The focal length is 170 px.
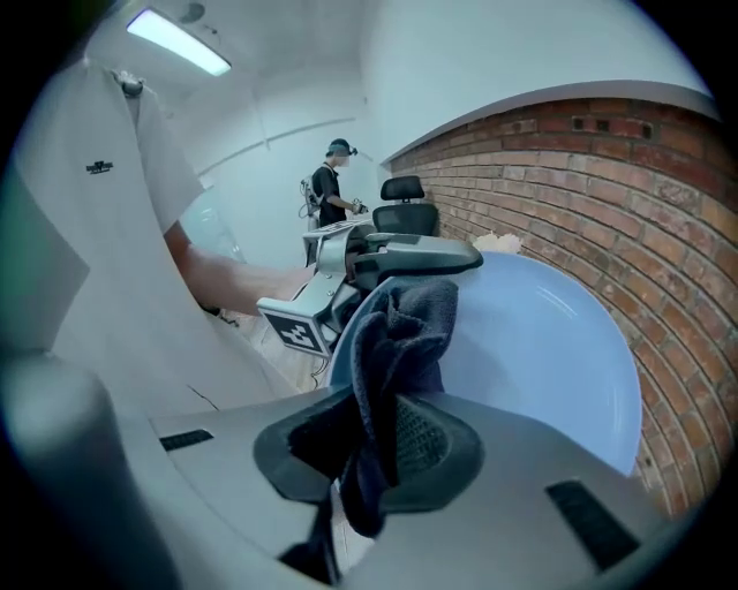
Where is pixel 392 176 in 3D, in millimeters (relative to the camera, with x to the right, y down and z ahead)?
(370, -1884, 2414)

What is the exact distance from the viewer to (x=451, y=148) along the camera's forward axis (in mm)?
857

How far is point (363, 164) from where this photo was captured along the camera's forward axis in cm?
232.8

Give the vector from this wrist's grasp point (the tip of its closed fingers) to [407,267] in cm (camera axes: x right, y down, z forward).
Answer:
(4.1, -7.8, 4.4)

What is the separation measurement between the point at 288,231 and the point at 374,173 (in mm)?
1694

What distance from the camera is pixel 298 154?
2148mm

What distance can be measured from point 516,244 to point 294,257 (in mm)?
3178

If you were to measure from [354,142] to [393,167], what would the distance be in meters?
0.732

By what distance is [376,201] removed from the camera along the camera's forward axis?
2.638m

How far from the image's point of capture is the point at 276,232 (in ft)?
8.877

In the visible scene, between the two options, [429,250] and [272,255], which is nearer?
[429,250]

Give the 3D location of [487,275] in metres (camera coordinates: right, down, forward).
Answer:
(0.120, -0.021, 0.157)

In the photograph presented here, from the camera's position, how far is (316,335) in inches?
5.60

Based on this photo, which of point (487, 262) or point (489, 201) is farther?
point (489, 201)

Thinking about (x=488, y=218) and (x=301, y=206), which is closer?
(x=488, y=218)

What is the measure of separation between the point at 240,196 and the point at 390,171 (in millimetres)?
2525

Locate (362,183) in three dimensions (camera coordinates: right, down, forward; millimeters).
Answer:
(-101, -1790, 2481)

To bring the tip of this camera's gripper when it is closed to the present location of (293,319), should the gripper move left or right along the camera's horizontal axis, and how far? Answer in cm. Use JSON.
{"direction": "left", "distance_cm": 5.6}

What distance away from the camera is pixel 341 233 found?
165 mm

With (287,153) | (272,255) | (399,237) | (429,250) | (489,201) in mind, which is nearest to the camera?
(429,250)

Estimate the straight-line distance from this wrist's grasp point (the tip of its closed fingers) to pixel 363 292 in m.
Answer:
0.090

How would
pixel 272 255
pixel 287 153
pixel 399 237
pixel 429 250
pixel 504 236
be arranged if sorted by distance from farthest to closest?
pixel 272 255 > pixel 287 153 > pixel 504 236 > pixel 399 237 > pixel 429 250

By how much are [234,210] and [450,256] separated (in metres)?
3.618

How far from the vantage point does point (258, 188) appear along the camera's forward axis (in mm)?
2309

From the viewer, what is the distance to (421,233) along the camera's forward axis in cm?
139.7

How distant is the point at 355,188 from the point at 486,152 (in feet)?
7.528
